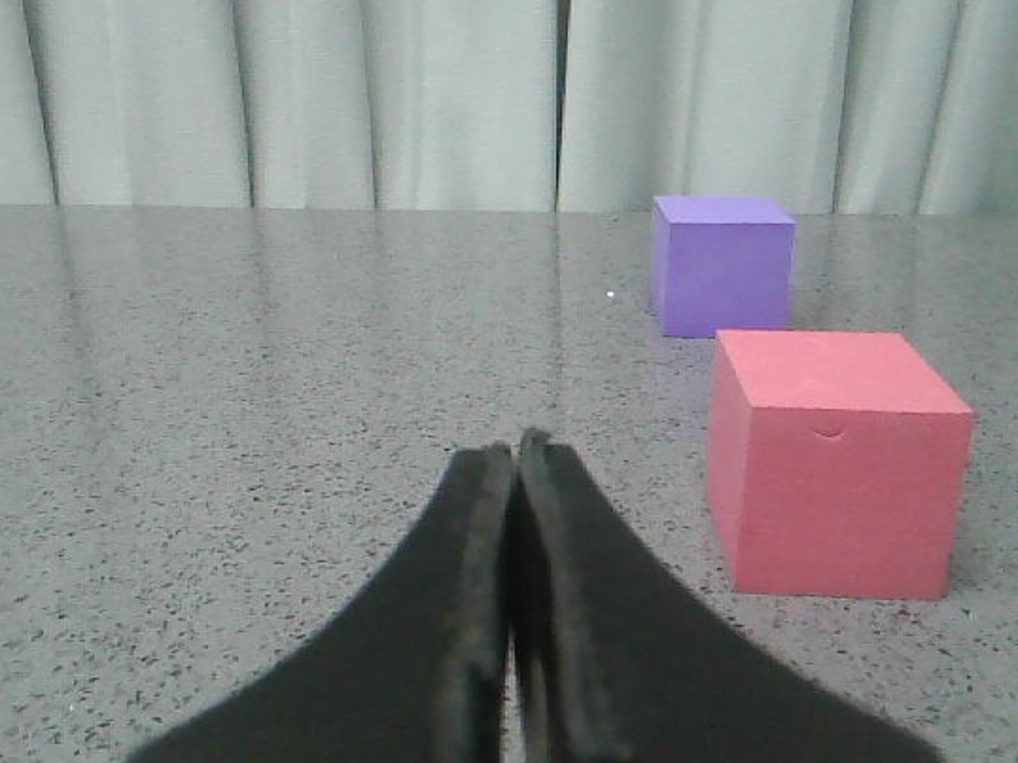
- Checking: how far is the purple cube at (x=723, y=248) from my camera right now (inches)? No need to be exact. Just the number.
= 18
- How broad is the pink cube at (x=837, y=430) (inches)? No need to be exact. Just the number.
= 3
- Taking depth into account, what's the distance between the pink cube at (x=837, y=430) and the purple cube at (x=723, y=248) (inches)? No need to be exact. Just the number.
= 8
